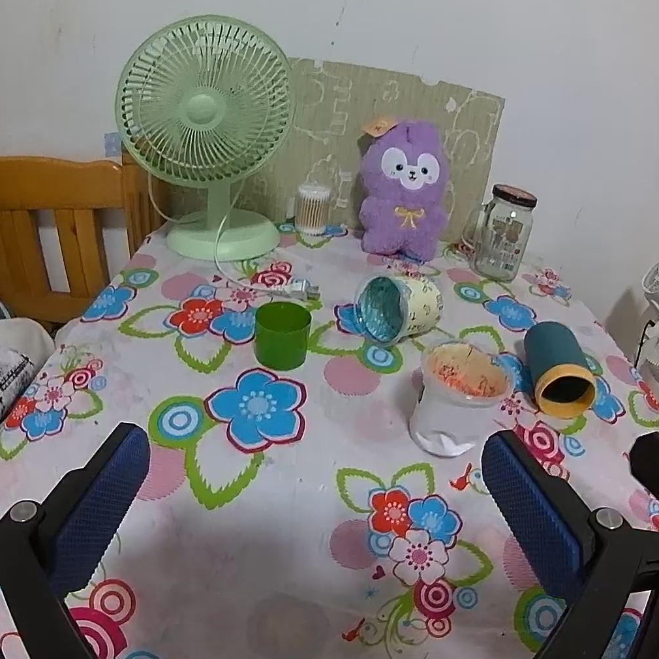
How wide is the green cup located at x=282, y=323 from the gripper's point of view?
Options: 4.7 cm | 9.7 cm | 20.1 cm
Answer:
4.7 cm
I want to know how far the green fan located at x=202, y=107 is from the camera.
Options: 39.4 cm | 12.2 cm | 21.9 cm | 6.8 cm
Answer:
39.4 cm
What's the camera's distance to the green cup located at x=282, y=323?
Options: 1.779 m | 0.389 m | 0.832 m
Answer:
0.389 m
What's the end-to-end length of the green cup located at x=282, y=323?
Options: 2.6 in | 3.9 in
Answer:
2.6 in
